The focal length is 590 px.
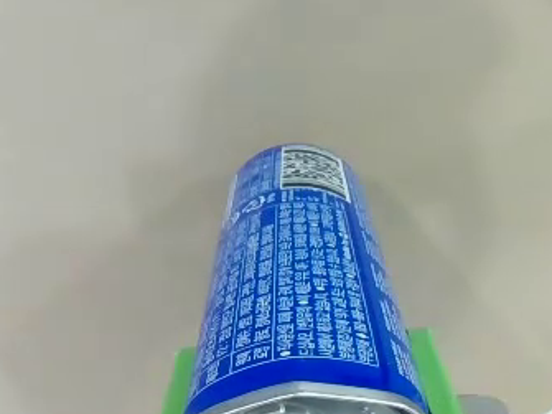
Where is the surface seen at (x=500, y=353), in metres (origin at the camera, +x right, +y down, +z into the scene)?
(0.117, 0.077, 0.291)

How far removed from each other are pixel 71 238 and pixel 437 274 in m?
0.17

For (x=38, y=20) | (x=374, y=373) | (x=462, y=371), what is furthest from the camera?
(x=462, y=371)

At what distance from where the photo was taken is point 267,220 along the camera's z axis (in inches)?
6.56

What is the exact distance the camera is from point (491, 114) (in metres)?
0.25

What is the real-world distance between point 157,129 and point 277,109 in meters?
0.05

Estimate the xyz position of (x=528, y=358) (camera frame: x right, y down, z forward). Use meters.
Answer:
(0.135, 0.082, 0.293)

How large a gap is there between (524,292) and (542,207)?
0.05 metres

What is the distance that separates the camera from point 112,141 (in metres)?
0.25

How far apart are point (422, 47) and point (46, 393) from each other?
0.25m

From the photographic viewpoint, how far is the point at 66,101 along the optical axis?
0.24m

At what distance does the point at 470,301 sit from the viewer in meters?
0.28

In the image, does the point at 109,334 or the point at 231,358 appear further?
the point at 109,334

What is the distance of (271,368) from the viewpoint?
0.11 metres

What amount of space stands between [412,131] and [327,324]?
0.493 ft

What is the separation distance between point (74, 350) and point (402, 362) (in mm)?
215

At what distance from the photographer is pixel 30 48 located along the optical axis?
0.23 meters

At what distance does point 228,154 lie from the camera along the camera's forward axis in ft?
0.82

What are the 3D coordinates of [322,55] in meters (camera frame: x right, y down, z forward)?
(0.019, -0.062, 0.237)

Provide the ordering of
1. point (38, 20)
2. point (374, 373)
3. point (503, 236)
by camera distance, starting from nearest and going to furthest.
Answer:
point (374, 373)
point (38, 20)
point (503, 236)

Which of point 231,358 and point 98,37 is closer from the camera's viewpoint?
point 231,358

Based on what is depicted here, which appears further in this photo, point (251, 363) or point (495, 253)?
point (495, 253)

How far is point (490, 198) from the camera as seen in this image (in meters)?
0.26
